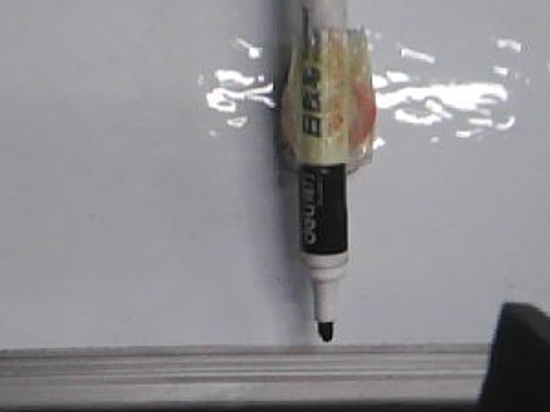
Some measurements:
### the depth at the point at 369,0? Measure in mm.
286 millimetres.

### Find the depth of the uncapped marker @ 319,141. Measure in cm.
26.7 centimetres.

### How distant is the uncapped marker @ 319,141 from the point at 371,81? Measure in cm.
3.0 centimetres.

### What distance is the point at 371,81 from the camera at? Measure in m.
0.282 metres.

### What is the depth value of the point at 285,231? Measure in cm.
29.7 centimetres.

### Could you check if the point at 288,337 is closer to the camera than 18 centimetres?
No.

